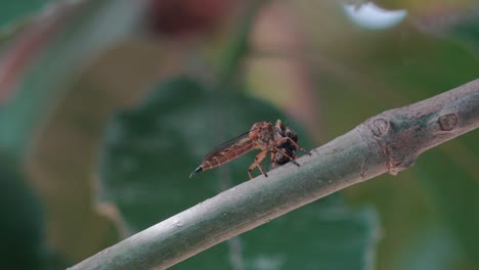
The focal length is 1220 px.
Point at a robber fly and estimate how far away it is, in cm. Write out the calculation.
Location: (260, 141)
Edges: (189, 175), (297, 138)
Apparent size = √((297 - 189)² + (175 - 138)²) = 114 px
Real size ≈ 1.7 cm
Distance = focal length · real size / apparent size = 1220 · 1.7 / 114 = 18.2 cm
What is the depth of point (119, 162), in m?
0.239
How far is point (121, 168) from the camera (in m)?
0.237
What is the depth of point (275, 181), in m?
0.138
